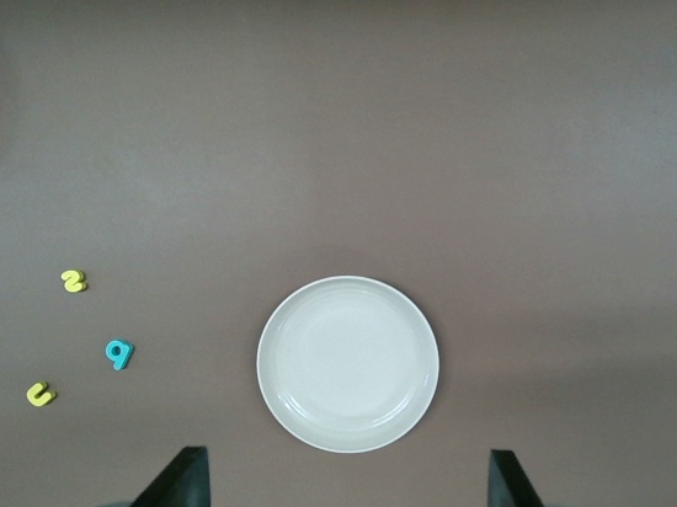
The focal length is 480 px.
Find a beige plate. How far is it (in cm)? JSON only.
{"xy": [348, 366], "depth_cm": 53.9}
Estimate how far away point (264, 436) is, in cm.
55.4
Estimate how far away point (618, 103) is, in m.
0.510
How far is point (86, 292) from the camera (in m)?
0.538
